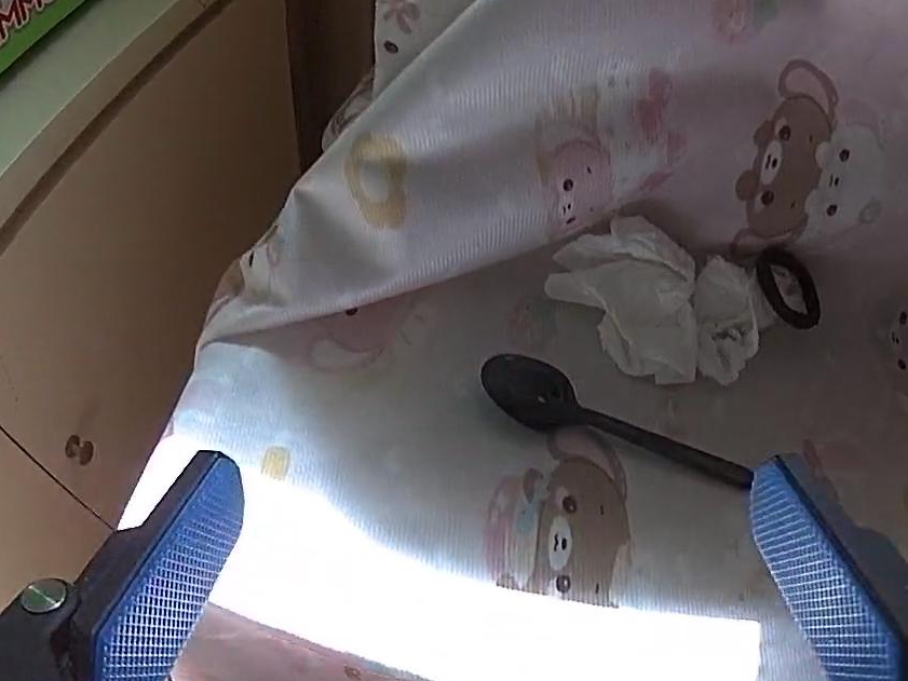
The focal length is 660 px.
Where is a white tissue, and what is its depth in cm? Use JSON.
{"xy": [669, 318], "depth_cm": 27.4}
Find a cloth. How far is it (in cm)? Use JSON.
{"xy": [742, 17], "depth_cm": 21.4}
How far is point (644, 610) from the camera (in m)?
0.208
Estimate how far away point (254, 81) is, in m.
0.543
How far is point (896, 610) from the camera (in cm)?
6.4
